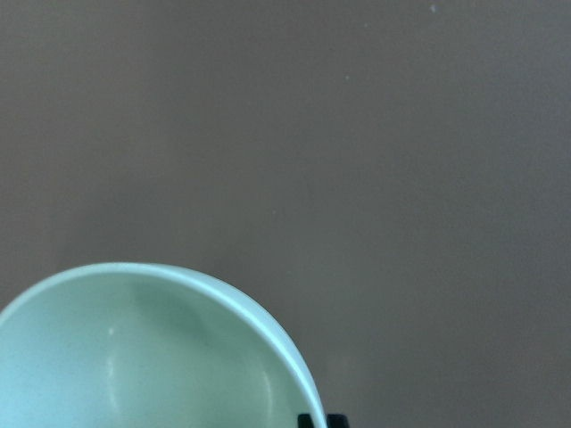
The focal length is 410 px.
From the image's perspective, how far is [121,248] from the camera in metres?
0.213

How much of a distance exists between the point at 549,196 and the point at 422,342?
0.254ft

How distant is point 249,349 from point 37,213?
141 mm

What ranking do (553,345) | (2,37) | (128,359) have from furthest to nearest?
(2,37), (128,359), (553,345)

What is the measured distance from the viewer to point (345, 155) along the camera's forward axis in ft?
0.585

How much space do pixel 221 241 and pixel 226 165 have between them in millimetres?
36

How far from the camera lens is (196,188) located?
0.198 m

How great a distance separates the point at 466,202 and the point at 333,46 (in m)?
0.086

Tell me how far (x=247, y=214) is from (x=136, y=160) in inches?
2.54

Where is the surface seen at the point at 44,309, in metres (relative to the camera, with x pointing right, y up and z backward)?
(-0.099, -0.040, -0.169)

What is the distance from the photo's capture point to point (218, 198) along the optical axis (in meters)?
0.195

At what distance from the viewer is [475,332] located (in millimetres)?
170

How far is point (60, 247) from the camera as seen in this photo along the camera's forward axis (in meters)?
0.223

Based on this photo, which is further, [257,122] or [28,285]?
[28,285]

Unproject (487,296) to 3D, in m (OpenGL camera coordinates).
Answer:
(0.082, -0.034, -0.168)

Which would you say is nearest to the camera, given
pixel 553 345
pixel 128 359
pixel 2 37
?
pixel 553 345

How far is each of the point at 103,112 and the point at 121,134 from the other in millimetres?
16

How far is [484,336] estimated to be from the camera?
6.67 inches

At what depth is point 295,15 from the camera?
180mm

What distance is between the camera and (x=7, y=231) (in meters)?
0.233

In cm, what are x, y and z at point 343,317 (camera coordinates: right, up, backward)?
(2.5, -4.7, -18.3)

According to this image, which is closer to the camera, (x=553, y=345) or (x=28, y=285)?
(x=553, y=345)

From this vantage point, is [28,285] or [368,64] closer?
[368,64]
